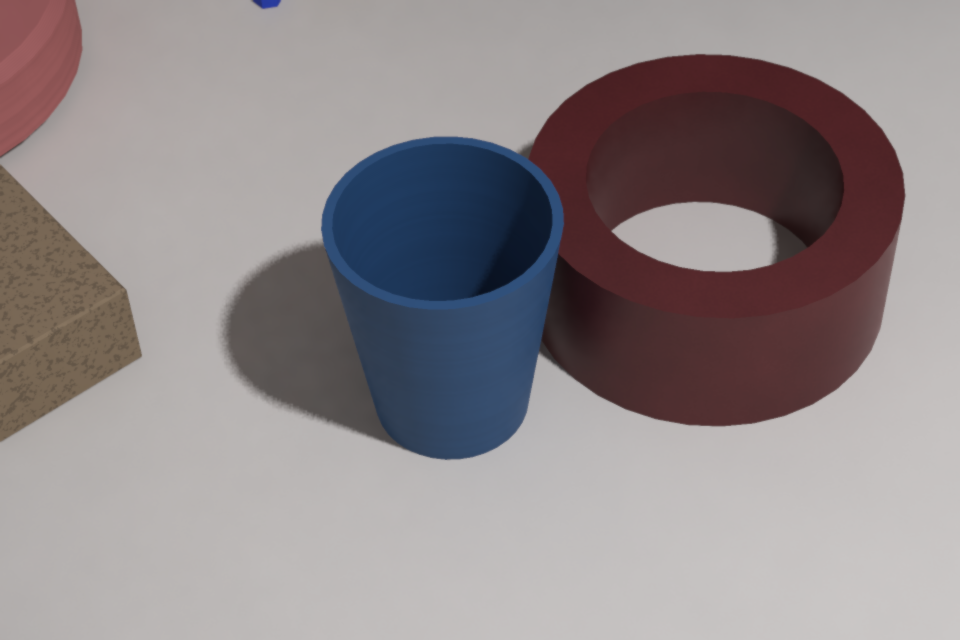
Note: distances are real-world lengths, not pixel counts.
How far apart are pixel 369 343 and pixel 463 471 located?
0.183 feet

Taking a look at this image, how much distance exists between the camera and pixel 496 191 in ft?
1.816

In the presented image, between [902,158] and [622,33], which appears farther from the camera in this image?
[622,33]

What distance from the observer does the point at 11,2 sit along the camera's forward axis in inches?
25.97

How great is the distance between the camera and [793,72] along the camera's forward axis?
607mm

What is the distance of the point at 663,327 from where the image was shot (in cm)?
54.7

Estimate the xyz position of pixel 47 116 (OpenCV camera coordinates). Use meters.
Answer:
(-0.148, -0.069, 0.666)

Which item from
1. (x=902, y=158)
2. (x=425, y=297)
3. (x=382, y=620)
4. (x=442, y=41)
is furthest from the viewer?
(x=442, y=41)

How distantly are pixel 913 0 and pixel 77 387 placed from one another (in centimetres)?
33.0

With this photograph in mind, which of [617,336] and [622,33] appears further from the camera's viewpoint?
[622,33]

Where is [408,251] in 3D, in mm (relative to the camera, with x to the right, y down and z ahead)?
(-21, -20, 569)

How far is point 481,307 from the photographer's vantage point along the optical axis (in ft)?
1.668

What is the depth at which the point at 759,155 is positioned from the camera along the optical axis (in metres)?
0.616

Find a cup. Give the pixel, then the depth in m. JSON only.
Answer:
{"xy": [445, 250], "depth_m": 0.573}

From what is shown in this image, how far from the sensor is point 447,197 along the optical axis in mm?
560

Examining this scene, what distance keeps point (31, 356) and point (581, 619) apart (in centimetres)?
17.6

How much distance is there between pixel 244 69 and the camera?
0.687 meters

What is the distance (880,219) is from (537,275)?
113mm
